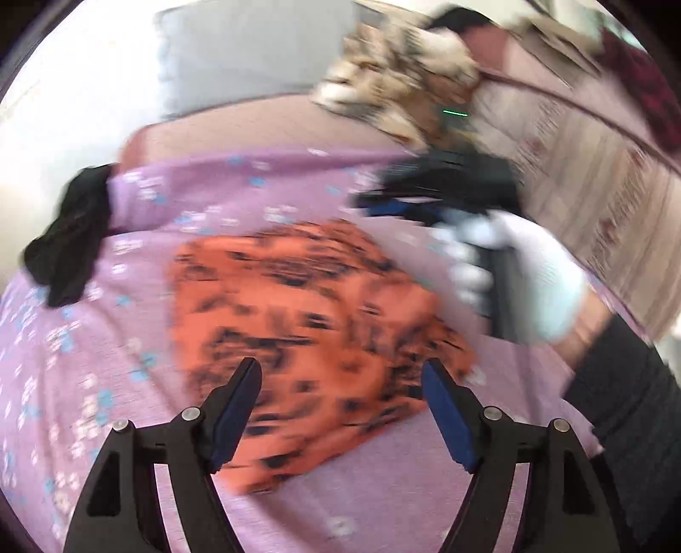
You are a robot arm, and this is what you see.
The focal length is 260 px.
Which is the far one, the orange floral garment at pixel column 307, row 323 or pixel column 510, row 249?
orange floral garment at pixel column 307, row 323
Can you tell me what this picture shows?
An orange cloth with a dark pattern lies on a purple floral cover, while a white-gloved hand holds a black gripper device over it and another gripper's jaws reach in from the bottom.
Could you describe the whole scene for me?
A purple cover with small white and blue flowers is spread out, with an orange dark-patterned cloth on top and a black cloth off to the left. Behind it are a grey cushion and a heap of crumpled fabrics, next to a striped, patterned surface on the right. A person in a dark sleeve and white glove holds a black device, and two black gripper jaws with blue pads show at the bottom.
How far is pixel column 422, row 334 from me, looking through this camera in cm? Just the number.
23.0
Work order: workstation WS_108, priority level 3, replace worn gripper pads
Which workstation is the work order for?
WS_108
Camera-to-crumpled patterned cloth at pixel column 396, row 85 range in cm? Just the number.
50.9
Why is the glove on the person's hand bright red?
The glove is white, not red.
